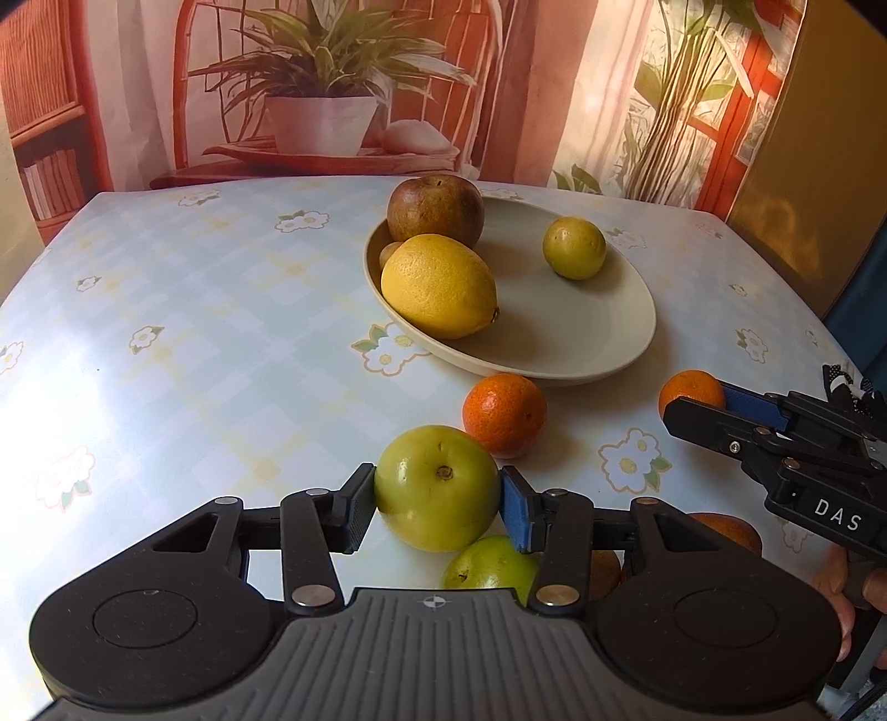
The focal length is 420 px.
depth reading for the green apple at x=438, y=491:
129 mm
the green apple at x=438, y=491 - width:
42 mm
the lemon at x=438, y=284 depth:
199 mm
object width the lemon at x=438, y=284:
62 mm
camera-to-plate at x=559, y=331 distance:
256 mm
